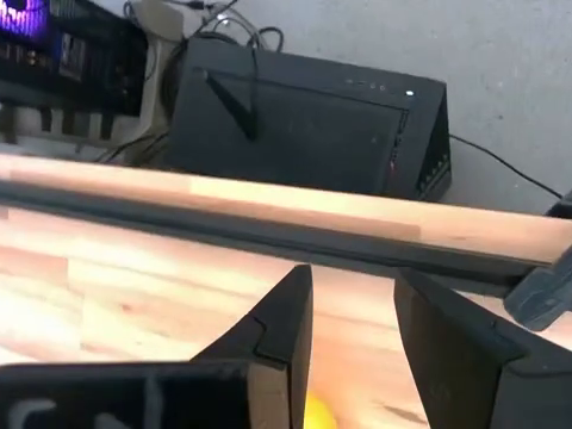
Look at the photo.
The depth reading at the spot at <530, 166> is 0.822 m.
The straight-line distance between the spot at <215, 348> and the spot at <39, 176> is 0.330 m.
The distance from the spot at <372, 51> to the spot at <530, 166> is 0.464 m.
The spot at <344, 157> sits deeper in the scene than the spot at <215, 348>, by 0.456 m.
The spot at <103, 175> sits 0.304 m from the camera.
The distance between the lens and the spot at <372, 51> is 0.961 m.
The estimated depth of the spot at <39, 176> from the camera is 0.329 m.
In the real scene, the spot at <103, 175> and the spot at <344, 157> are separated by 0.311 m, point to point.
